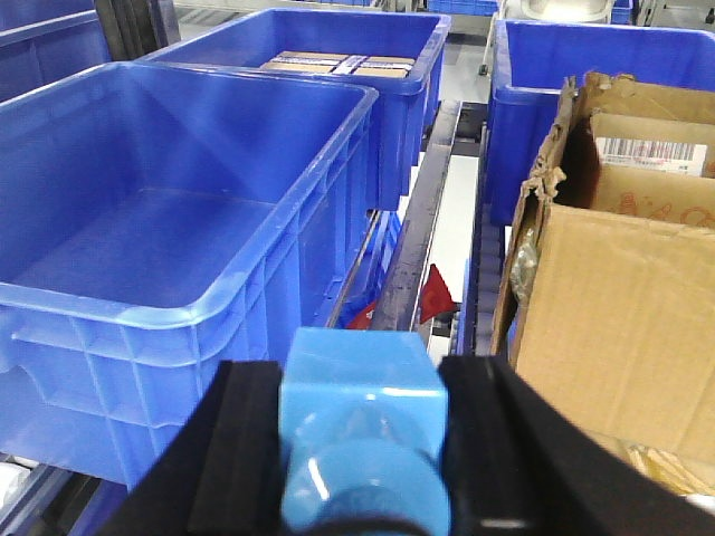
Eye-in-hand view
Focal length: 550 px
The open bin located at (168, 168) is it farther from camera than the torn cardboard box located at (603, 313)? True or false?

True.

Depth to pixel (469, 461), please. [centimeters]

Approx. 8.6 centimeters.

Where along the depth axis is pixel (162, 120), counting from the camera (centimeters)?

Approx. 65.3 centimeters.

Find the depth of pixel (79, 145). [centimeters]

Approx. 57.3 centimeters.

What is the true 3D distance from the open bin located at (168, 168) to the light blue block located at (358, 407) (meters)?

Approx. 0.653 meters.

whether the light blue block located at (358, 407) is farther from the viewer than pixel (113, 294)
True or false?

False.

